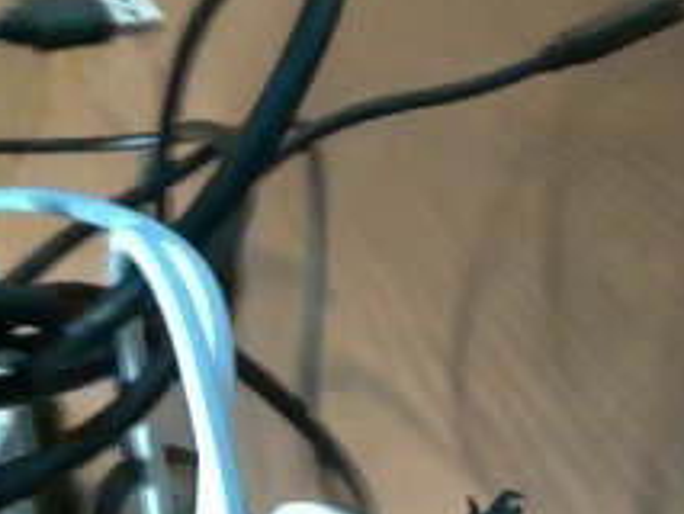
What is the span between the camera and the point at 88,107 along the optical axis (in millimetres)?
805

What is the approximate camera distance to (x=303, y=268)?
43.5 cm

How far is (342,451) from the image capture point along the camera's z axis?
0.368 m

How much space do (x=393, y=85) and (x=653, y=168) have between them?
0.506ft

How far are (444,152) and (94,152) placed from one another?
0.427m

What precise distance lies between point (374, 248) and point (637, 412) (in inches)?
5.84

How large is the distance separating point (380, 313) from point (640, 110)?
12.0 centimetres

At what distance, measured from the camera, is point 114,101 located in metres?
0.751

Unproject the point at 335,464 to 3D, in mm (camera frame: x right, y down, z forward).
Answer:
(-3, 73, 368)

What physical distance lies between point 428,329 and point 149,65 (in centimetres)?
41.9

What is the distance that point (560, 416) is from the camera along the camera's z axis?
0.949ft

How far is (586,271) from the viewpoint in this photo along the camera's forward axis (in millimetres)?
300

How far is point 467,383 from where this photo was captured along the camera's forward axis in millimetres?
325

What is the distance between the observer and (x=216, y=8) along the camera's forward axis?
1.996ft

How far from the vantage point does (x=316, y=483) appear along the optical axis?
0.377 m

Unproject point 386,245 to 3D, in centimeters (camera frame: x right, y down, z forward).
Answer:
(1.6, -0.4, 38.9)

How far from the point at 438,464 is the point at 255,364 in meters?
0.134

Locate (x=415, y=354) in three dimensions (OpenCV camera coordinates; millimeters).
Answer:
(24, 33, 352)
